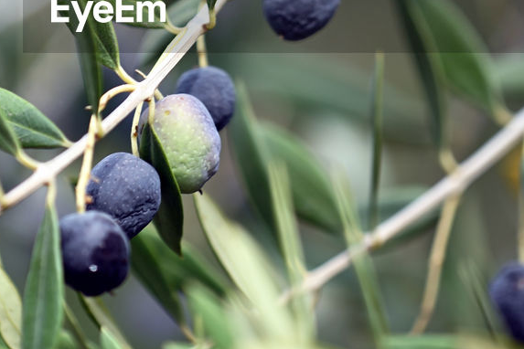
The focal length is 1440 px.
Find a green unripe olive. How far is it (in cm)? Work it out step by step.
Location: (187, 140)
Edges: (174, 94), (201, 187)
Span in pixels = sqrt((201 - 174)^2 + (187 - 94)^2) = 97 px
Physical span: about 1.8 cm
Distance from the camera = focal length * physical span / span in pixels = 1440 * 1.8 / 97 = 26.7 cm
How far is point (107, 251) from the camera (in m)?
0.252
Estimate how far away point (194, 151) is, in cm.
26.3
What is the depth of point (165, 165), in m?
0.262
